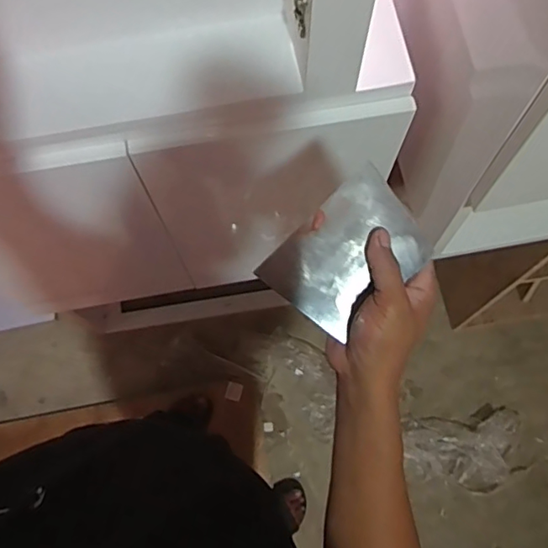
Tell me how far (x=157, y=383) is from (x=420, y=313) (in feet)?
3.993

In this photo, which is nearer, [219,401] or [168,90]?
[168,90]

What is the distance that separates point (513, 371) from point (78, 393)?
1195mm

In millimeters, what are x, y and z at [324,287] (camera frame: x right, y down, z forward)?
(39, 10, 420)

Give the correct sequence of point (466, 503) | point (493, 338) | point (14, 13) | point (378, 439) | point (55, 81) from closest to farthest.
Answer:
point (378, 439) < point (14, 13) < point (55, 81) < point (466, 503) < point (493, 338)

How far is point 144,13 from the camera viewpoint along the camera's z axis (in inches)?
24.90

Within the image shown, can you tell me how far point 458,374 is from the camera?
150.2cm

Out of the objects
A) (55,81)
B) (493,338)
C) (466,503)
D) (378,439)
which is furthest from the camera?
(493,338)

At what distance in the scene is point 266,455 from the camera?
1466 millimetres

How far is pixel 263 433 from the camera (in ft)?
4.833

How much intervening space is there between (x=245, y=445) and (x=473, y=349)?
68.1cm

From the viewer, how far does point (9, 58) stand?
632mm

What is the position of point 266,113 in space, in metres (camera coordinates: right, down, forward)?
(-0.008, -0.189, 0.643)

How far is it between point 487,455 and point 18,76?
1.319 m

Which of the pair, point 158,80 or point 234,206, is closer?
point 158,80

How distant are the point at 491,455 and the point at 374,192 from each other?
1.192 metres

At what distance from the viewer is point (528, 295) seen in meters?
1.514

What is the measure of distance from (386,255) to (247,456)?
1.161m

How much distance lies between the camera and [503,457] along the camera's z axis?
4.576ft

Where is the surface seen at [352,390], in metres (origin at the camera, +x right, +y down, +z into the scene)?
(0.059, 0.088, 0.412)

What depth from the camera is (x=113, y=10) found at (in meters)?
0.627

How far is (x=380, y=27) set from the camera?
657mm
